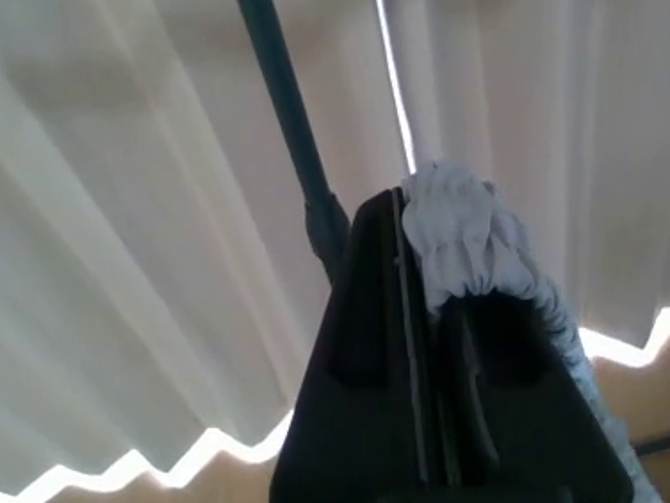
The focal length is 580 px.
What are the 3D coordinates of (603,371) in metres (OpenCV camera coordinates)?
(0.535, 0.239, 1.153)

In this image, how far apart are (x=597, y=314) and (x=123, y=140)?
2.827 feet

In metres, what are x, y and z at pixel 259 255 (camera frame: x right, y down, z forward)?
(-0.103, 0.003, 0.812)

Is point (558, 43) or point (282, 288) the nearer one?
point (558, 43)

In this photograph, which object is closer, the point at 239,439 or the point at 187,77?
the point at 187,77

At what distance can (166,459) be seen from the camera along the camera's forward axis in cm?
120.7

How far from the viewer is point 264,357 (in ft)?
3.40

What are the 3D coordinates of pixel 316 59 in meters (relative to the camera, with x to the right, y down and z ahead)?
(-0.021, -0.213, 0.643)

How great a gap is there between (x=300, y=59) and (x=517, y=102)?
0.893ft

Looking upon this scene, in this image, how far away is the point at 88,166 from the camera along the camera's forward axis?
0.69m

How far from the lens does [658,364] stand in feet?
3.72

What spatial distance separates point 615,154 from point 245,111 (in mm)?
505

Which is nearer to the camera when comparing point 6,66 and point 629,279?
point 6,66

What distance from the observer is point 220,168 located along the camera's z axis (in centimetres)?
70.6

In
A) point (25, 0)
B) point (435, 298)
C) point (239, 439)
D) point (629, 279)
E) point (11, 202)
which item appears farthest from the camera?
point (239, 439)

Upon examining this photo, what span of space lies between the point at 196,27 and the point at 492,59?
0.33 meters

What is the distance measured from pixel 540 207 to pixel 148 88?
540mm

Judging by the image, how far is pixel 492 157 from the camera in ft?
2.58

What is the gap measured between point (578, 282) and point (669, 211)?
0.19 metres

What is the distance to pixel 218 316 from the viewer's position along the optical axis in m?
0.92

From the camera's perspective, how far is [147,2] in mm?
566

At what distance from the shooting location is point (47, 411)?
104.0 centimetres

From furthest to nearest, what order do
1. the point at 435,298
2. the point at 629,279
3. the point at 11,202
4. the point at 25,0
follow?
the point at 629,279
the point at 11,202
the point at 25,0
the point at 435,298
